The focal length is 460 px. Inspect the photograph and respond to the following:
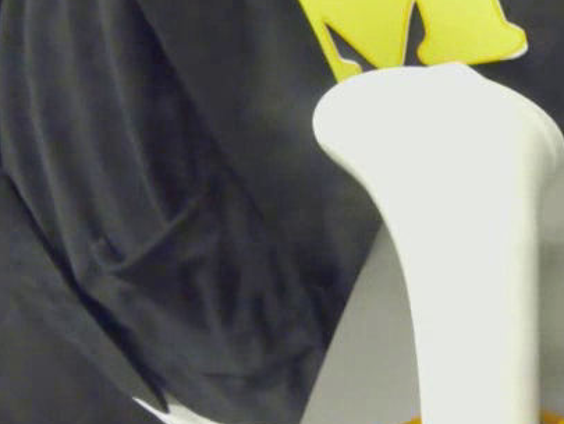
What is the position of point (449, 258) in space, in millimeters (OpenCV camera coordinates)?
(49, 16, 128)

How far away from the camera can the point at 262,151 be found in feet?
0.881

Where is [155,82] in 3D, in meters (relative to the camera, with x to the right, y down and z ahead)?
(-0.075, -0.077, 0.235)

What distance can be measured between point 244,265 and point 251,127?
0.307ft

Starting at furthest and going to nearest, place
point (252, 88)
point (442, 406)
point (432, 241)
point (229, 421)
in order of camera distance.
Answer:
point (229, 421), point (252, 88), point (432, 241), point (442, 406)

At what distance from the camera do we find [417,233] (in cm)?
13.8

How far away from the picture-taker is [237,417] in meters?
0.414

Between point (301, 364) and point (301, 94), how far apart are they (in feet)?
0.695

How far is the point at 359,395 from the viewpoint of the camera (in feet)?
0.827

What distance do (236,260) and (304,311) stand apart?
67 millimetres

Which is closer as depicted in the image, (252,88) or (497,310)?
(497,310)

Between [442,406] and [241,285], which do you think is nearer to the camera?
[442,406]

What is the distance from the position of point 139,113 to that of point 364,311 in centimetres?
20.5

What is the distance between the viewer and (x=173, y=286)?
0.299m

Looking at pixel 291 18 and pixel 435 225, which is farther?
pixel 291 18

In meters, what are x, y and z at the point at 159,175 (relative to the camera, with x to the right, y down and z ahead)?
(-0.072, -0.024, 0.255)

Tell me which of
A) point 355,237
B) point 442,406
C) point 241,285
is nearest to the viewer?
point 442,406

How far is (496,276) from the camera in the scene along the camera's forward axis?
120mm

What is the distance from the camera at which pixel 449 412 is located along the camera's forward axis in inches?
4.19

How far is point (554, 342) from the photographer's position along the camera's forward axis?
8.39 inches

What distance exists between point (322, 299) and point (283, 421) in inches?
6.85

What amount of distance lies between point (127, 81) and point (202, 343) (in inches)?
8.37

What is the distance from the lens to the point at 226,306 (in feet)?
0.980
